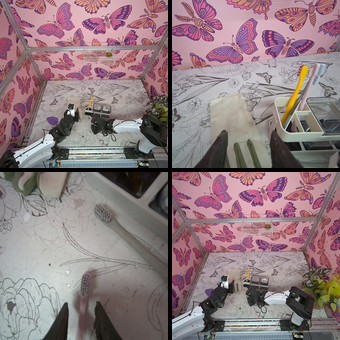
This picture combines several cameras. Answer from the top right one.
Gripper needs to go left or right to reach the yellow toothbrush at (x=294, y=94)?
Right
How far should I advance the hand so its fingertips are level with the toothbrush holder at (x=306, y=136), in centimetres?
Approx. 5 cm
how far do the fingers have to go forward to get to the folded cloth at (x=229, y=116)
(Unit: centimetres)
Approx. 16 cm
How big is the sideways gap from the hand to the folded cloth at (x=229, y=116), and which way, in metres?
Left: 0.06 m
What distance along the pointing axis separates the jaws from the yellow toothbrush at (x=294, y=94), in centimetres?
Approx. 11 cm
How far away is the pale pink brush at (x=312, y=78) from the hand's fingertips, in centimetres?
Approx. 16 cm
